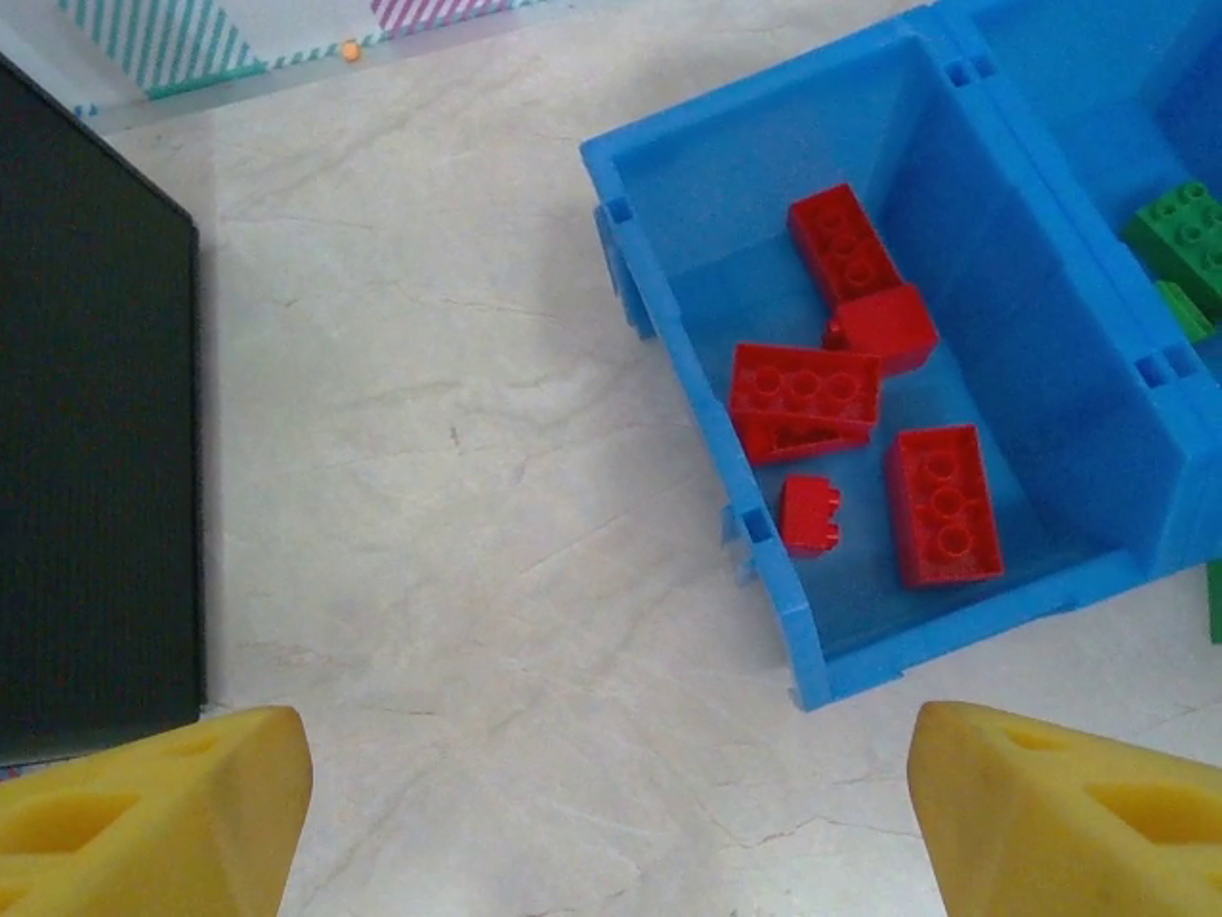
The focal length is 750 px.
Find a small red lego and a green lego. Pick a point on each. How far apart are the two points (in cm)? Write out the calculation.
Small red lego: at (808, 497), depth ~ 33.1 cm
Green lego: at (1173, 234), depth ~ 35.3 cm
Offset in the image plane ~ 22.0 cm
Depth offset = 35.3 - 33.1 = 2.2 cm
Straight-line distance = sqrt(offset in the image plane**2 + depth offset**2) = sqrt(22.0**2 + 2.2**2) = 22.1 cm
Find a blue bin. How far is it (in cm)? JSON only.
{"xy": [936, 109], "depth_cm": 30.3}
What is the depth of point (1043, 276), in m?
0.28
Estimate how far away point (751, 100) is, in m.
0.30
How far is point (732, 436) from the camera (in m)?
0.26
